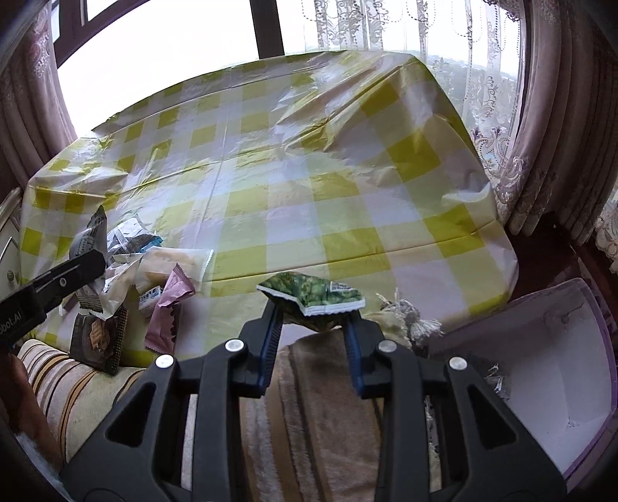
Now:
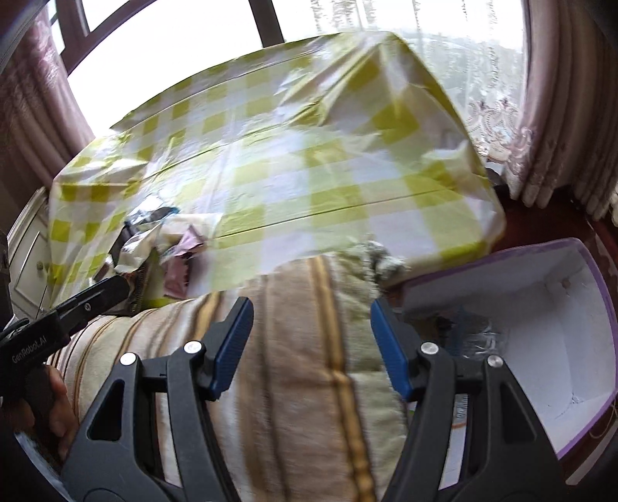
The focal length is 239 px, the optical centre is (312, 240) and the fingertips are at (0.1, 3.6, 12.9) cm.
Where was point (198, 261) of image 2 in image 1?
[187, 311]
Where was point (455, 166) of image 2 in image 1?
[479, 211]
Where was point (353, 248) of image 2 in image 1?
[387, 312]
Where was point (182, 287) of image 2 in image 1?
[169, 342]
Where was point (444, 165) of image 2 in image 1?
[467, 208]
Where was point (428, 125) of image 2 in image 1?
[451, 163]
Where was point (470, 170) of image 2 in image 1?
[493, 215]
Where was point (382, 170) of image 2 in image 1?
[400, 211]
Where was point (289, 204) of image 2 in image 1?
[296, 246]
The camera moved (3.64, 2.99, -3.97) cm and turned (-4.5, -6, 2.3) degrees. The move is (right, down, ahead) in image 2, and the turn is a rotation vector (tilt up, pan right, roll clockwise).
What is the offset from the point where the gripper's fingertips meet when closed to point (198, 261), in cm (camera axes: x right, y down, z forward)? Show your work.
Match in image 1: (187, 311)
Lens distortion: too large to triangulate
Estimated depth ≈ 25.2 cm
Right of the camera ≈ -13.1 cm
Down from the camera ≈ 2.4 cm
Offset = (right, down, depth) - fingertips = (-13.1, 2.4, 25.2) - (0.1, 3.6, 12.9) = (-13.2, -1.2, 12.3) cm
If I closed now, would that point be between the fingertips? no
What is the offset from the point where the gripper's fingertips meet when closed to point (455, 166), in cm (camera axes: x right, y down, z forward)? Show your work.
Match in image 1: (479, 211)
Lens distortion: too large to triangulate
Estimated depth ≈ 22.6 cm
Right of the camera ≈ 16.3 cm
Down from the camera ≈ -8.4 cm
Offset = (right, down, depth) - fingertips = (16.3, -8.4, 22.6) - (0.1, 3.6, 12.9) = (16.2, -12.0, 9.7) cm
If I closed now, would that point be between the fingertips? no
